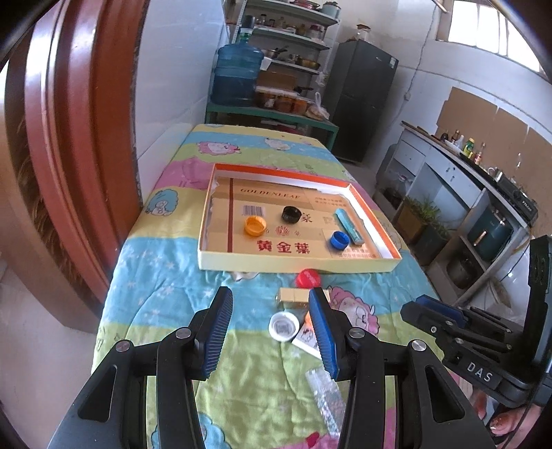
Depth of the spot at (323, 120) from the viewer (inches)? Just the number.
47.0

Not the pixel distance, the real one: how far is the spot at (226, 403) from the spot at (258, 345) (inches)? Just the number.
2.7

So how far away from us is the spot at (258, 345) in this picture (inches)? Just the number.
7.7

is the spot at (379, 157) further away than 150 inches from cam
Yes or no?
No.

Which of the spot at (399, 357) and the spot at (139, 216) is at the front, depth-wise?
spot at (399, 357)

